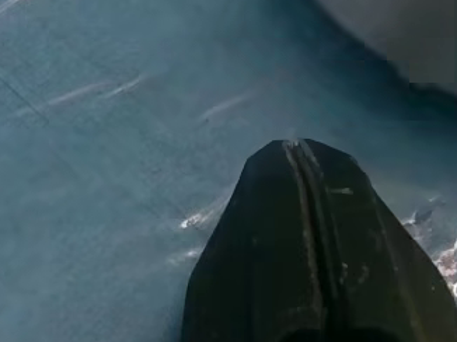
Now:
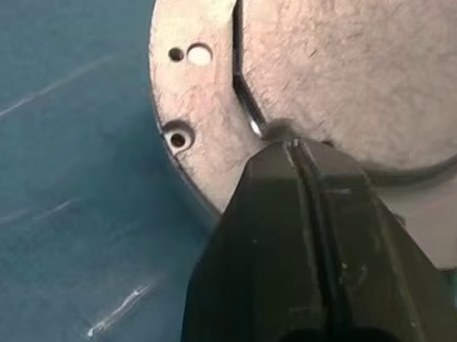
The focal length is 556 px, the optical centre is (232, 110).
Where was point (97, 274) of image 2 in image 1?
[185, 158]
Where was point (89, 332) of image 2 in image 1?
[182, 224]
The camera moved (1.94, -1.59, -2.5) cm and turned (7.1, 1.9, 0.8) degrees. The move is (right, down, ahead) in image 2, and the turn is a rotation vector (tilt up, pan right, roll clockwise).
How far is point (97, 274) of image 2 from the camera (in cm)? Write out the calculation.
Same point in image 1: (185, 158)
Lens distortion: small
With the camera's turn undone = (185, 158) rotated by (-7.1, -1.9, -0.8) degrees = (166, 230)
Shift in x = 166 - 97 = 69 px
Pixels from centre = 166 - 232 = -66 px
Depth = (focal length × move right - pixels from centre × move ahead) / shift = (556 × 1.94 - (-66) × (-2.5)) / 69 = (1078.64 - 165) / 69 = 913.64 / 69 = 13.2 cm
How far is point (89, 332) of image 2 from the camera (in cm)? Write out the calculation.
Same point in image 1: (182, 224)
Lens distortion: small
With the camera's turn undone = (182, 224) rotated by (-7.1, -1.9, -0.8) degrees = (163, 299)
Shift in x = 163 - 89 = 74 px
Pixels from centre = 163 - 232 = -69 px
Depth = (focal length × move right - pixels from centre × move ahead) / shift = (556 × 1.94 - (-69) × (-2.5)) / 74 = (1078.64 - 172.5) / 74 = 906.14 / 74 = 12.2 cm
